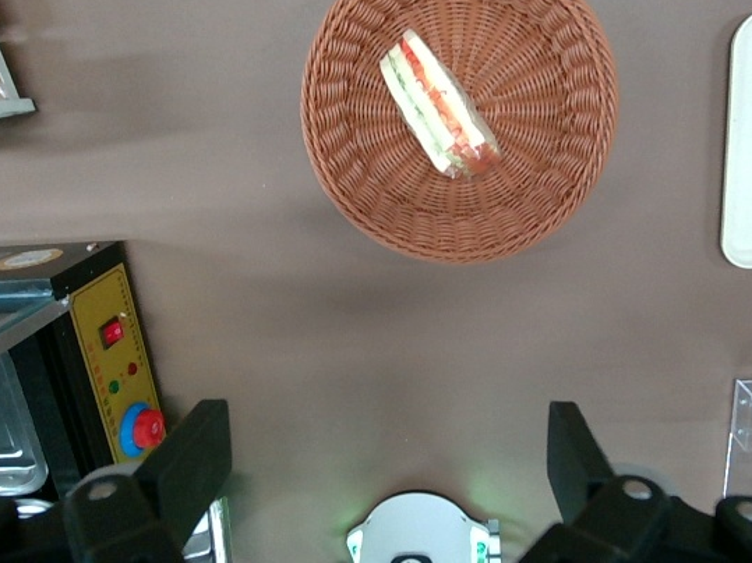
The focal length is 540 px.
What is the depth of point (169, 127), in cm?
56.7
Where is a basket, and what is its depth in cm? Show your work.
Position in the image: (523, 43)
Edges: (302, 102), (617, 102)
Size in pixels = 617 - 302 = 315 px
Actual size ≈ 29.0 cm
Distance from the camera = focal length · actual size / size in pixels = 540 · 29.0 / 315 = 49.7 cm
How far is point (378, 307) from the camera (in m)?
0.621
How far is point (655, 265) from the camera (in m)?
0.596
